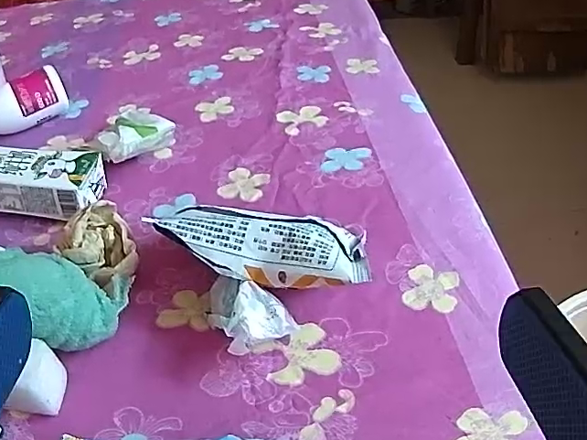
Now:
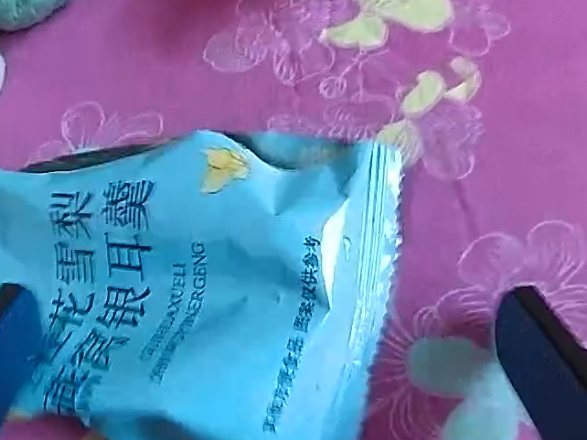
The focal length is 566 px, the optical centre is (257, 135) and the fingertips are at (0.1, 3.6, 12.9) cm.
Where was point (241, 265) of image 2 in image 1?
out of view
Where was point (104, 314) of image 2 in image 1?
out of view
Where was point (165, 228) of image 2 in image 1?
out of view
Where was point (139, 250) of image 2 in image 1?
out of view
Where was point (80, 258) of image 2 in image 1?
out of view
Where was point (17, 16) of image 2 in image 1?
[76, 346]
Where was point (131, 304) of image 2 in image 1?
out of view
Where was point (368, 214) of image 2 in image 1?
out of view
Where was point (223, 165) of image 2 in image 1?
out of view
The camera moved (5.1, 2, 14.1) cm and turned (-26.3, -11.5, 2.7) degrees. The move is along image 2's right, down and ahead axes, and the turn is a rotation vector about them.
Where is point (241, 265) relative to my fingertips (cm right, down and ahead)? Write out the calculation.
Match in image 1: out of view, so can't triangulate
Estimated depth ≈ 10.7 cm
Right of the camera = (x - centre x) · depth / focal length = (241 - 257) · 10.7 / 566 = -0.3 cm
Down from the camera = (y - centre y) · depth / focal length = (265 - 135) · 10.7 / 566 = 2.5 cm
Offset = (right, down, depth) - fingertips = (-0.3, 2.5, 10.7) - (0.1, 3.6, 12.9) = (-0.4, -1.1, -2.2) cm
Between the fingers? maybe
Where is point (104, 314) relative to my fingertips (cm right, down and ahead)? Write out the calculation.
Match in image 1: out of view, so can't triangulate
Estimated depth ≈ 11.2 cm
Right of the camera ≈ -3.2 cm
Down from the camera ≈ 3.8 cm
Offset = (right, down, depth) - fingertips = (-3.2, 3.8, 11.2) - (0.1, 3.6, 12.9) = (-3.3, 0.2, -1.7) cm
Between the fingers? maybe
